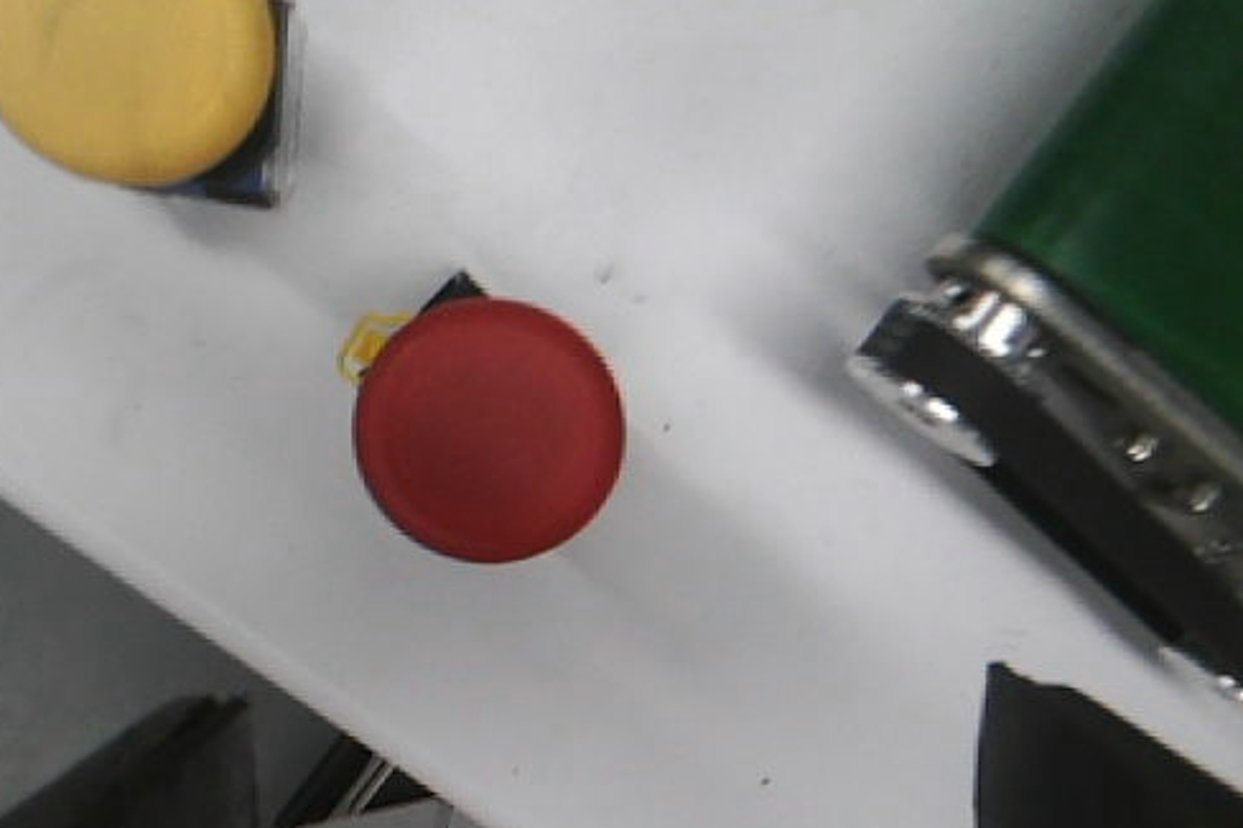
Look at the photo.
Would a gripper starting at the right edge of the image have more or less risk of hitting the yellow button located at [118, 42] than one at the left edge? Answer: less
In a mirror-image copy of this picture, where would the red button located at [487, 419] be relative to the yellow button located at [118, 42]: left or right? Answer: left
